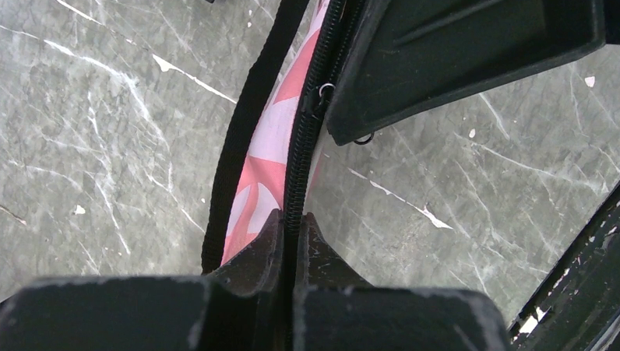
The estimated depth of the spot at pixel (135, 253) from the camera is 351 millimetres.
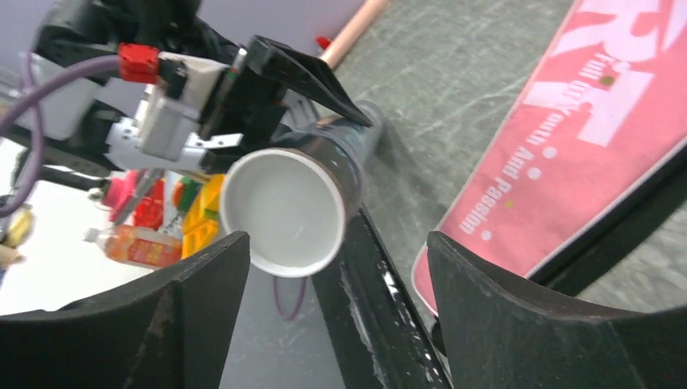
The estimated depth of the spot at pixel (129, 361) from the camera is 68 millimetres.
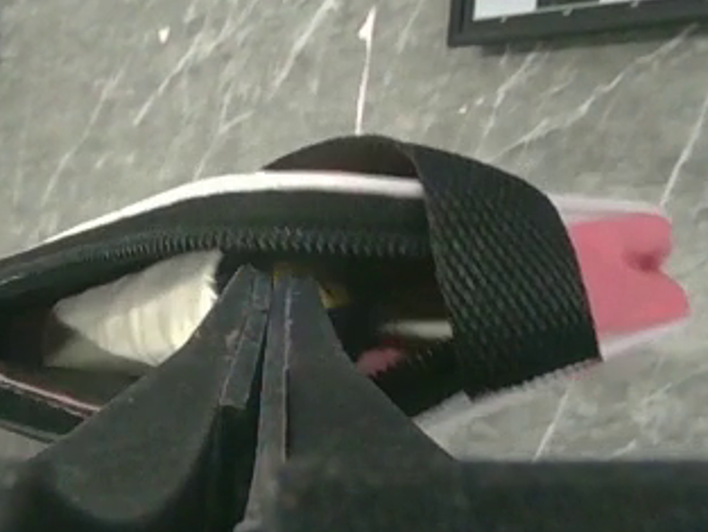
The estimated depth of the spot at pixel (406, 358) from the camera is 160 millimetres.
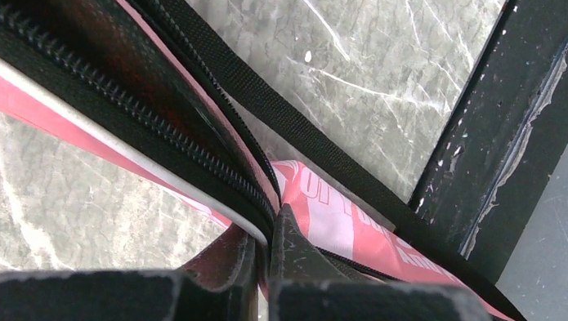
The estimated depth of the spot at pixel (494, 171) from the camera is 316 millimetres.
